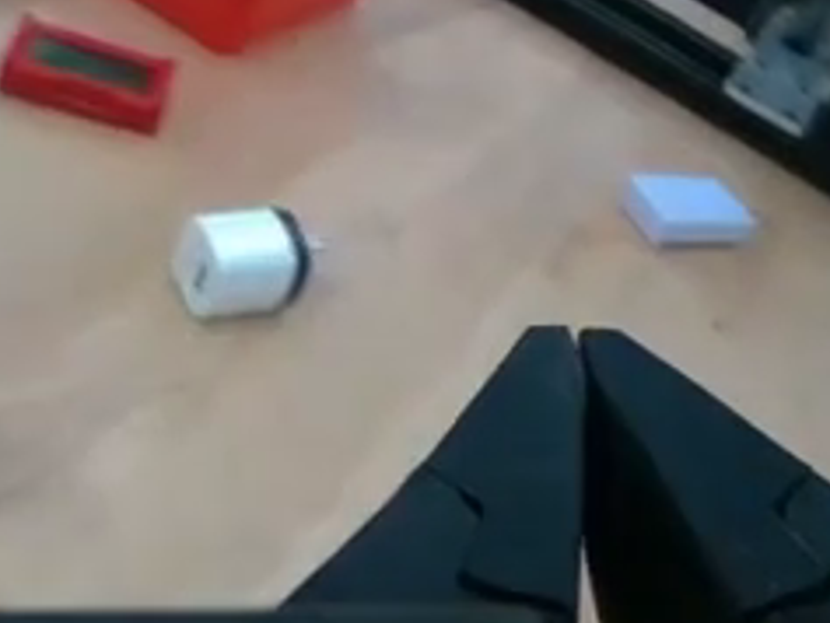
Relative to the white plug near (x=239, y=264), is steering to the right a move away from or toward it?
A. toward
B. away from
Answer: B.
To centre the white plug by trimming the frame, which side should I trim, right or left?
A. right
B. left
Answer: A.
